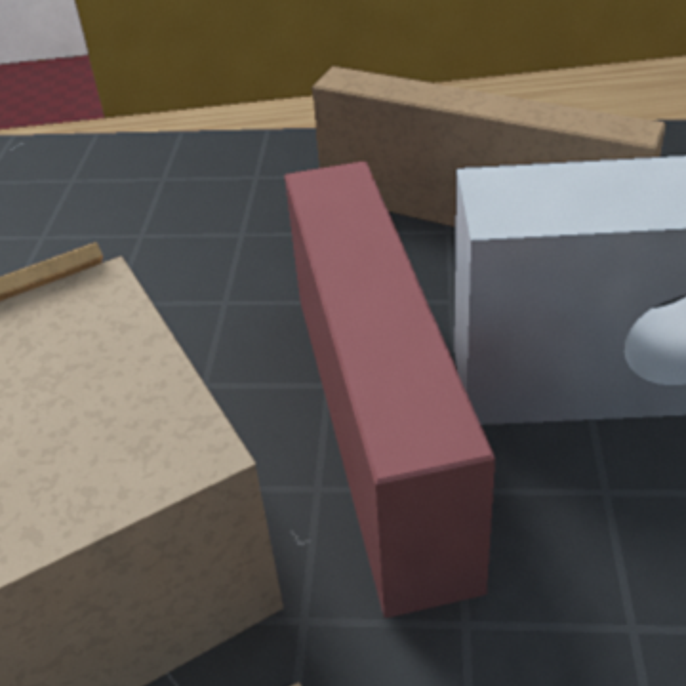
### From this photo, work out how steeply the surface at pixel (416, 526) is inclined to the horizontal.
90°.

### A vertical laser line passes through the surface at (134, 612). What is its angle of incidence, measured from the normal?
90°.

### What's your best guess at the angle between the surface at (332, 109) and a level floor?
90°.

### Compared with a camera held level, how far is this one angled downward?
44°.

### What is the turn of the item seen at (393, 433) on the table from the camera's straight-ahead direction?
8°.

